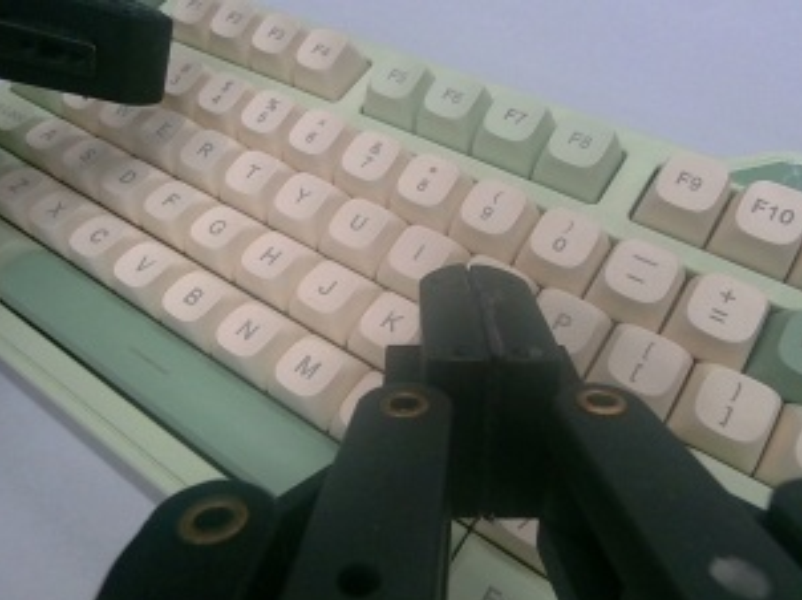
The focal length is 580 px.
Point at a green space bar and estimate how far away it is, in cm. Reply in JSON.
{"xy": [237, 428], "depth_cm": 12.6}
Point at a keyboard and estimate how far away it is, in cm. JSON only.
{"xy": [179, 248], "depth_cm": 15.7}
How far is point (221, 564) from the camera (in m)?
0.046
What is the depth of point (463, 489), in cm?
7.1
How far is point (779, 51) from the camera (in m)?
0.214
